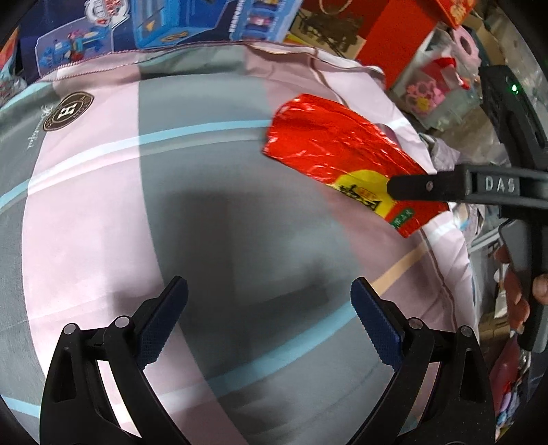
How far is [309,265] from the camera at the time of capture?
0.532ft

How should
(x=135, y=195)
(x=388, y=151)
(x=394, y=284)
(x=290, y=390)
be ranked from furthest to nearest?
(x=394, y=284)
(x=388, y=151)
(x=135, y=195)
(x=290, y=390)

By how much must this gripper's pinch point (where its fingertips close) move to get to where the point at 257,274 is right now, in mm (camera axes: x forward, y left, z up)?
(15, 7, -2)

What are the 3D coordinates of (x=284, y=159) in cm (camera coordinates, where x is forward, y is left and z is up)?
(19.2, -1.6, 6.0)

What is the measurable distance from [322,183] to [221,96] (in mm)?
155

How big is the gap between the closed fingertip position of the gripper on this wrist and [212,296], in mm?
39

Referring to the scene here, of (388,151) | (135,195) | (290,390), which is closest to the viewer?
(290,390)

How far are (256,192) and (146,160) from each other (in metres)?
0.101

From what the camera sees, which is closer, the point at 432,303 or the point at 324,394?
the point at 324,394

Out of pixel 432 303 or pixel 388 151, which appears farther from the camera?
pixel 432 303

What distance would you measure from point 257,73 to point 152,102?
16.2cm

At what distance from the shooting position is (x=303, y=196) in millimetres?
191

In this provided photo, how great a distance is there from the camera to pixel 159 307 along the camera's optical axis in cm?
7.9

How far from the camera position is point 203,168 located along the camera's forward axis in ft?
0.556

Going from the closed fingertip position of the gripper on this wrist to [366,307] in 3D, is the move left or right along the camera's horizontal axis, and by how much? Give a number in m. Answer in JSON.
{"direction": "right", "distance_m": 0.049}

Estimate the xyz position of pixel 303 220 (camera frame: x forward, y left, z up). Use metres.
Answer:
(0.179, -0.031, 0.002)

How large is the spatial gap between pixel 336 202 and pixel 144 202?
0.570 ft

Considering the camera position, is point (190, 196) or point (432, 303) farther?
point (432, 303)

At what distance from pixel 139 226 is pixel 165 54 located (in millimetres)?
213

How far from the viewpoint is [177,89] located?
19.8 centimetres

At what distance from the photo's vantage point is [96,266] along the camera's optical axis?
0.354 ft

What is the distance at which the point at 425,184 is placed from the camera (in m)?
0.107

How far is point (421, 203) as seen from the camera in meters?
0.173

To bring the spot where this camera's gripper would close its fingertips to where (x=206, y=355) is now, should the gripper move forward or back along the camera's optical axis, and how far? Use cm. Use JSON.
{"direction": "back", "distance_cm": 2.0}

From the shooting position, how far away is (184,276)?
0.129m

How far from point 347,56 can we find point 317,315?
55.4cm

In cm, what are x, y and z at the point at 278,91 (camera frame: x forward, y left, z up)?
(23.8, -1.5, 17.1)
